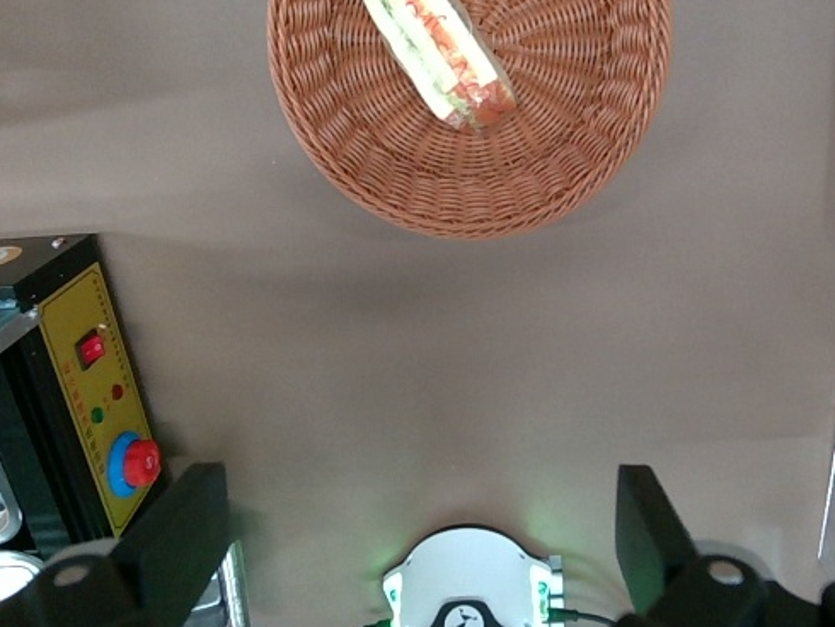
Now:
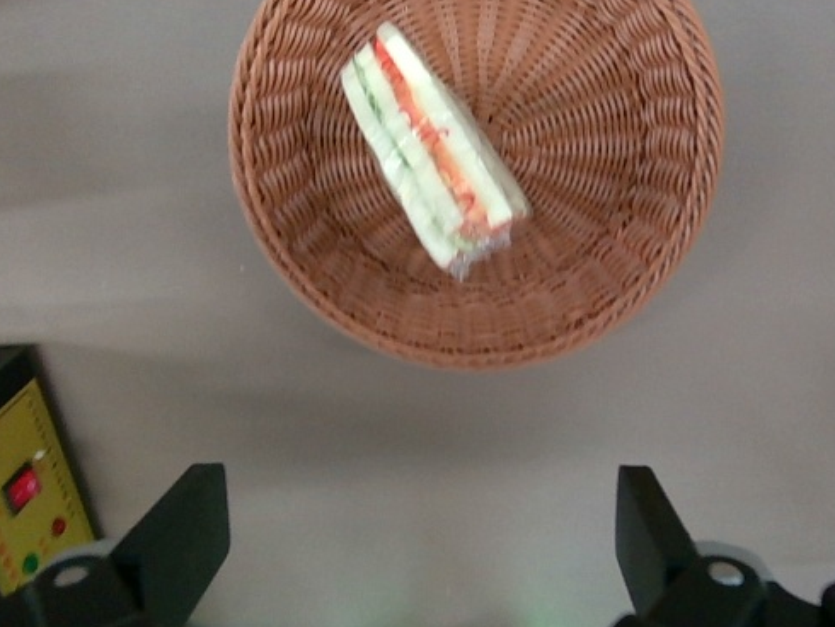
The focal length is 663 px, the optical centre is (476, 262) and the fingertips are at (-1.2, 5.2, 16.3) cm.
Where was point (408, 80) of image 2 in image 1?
out of view
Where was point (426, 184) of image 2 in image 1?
[428, 57]
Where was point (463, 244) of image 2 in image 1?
[458, 100]
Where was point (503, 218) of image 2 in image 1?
[490, 79]
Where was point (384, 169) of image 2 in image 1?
[394, 54]
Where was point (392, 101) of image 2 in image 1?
out of view
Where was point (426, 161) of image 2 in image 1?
[428, 40]
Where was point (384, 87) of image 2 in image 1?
out of view
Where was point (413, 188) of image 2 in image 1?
[417, 61]
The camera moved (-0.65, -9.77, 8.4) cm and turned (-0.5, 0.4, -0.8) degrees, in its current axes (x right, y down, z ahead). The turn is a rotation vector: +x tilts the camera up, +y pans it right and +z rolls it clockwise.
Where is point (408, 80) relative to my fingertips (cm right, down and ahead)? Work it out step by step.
Same point in image 1: out of view, so can't triangulate
Depth ≈ 36.6 cm
Right of the camera = (x - centre x) * depth / focal length = (408 - 476) * 36.6 / 663 = -3.8 cm
Down from the camera = (y - centre y) * depth / focal length = (80 - 262) * 36.6 / 663 = -10.0 cm
From the fingertips = (right, down, depth) - fingertips = (-3.8, -10.0, 36.6) - (-1.2, 5.2, 16.3) = (-2.6, -15.2, 20.3) cm
Is that point where the fingertips would close? no
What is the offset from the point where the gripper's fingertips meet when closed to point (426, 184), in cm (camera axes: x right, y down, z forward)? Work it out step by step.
Same point in image 1: (428, 57)
Lens distortion: small
Corrected for the turn = (428, 57) rotated by (0.5, -0.4, 0.8) degrees = (426, 50)
Parallax in y = 50 - 184 = -134 px
Pixels from centre = 50 - 262 = -212 px
Depth = (focal length * move down - pixels from centre * move ahead) / parallax = (663 * (-9.77) - (-212) * 8.4) / (-134) = (-6477.51 - (-1780.8)) / (-134) = -4696.71 / (-134) = 35.1 cm
Right of the camera = (x - centre x) * depth / focal length = (426 - 476) * 35.1 / 663 = -2.6 cm
Down from the camera = (y - centre y) * depth / focal length = (184 - 262) * 35.1 / 663 = -4.1 cm
From the fingertips = (right, down, depth) - fingertips = (-2.6, -4.1, 35.1) - (-1.2, 5.2, 16.3) = (-1.4, -9.3, 18.8) cm
Is that point where the fingertips would close? no
